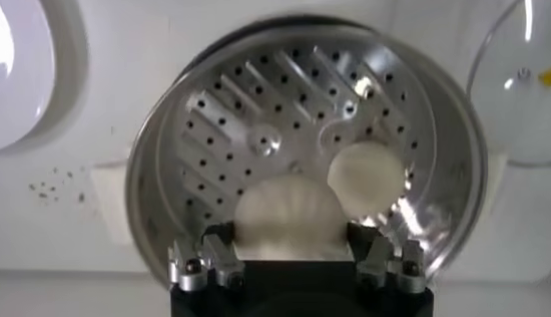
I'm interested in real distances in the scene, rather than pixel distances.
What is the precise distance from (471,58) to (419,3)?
0.369ft

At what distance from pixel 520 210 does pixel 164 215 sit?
1.981ft

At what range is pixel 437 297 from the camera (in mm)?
613

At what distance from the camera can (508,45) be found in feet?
1.467

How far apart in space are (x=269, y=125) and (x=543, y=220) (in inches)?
23.05

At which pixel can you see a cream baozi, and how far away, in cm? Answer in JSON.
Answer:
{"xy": [291, 216], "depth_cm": 23.0}

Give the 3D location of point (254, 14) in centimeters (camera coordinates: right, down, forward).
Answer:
(-2.5, -17.7, 40.5)

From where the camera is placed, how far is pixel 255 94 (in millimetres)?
307

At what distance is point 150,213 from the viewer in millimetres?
302

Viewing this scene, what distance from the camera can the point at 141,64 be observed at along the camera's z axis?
0.417 metres

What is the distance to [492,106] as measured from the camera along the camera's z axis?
0.486m

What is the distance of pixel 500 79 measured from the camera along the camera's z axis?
46.9 centimetres

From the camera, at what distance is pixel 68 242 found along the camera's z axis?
1.717 ft

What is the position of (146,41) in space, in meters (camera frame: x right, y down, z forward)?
(-0.159, -0.144, 0.406)

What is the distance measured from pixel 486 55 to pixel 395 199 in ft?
0.929

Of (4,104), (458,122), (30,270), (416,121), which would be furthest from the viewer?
(30,270)

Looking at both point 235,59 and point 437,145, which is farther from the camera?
point 437,145

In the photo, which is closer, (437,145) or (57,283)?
(437,145)
